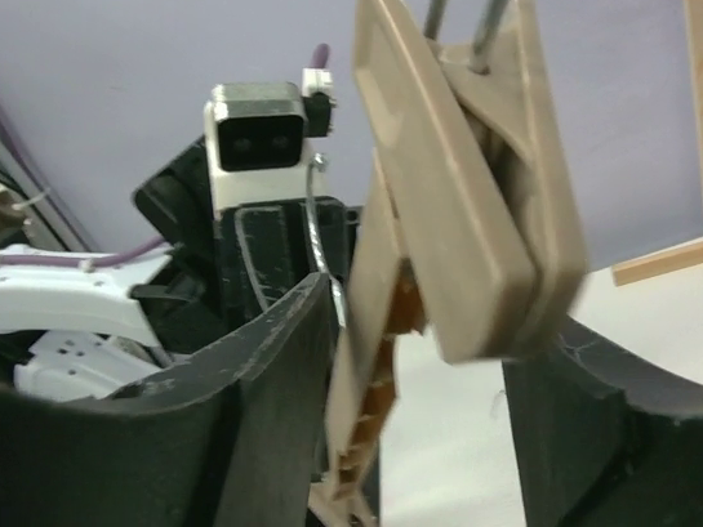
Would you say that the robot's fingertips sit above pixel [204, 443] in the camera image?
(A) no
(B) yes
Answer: B
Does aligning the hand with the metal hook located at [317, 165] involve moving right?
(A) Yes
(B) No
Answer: B
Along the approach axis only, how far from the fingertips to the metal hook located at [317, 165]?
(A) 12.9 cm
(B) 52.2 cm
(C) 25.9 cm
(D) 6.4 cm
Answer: A
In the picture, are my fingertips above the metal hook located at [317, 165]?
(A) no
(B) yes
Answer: A
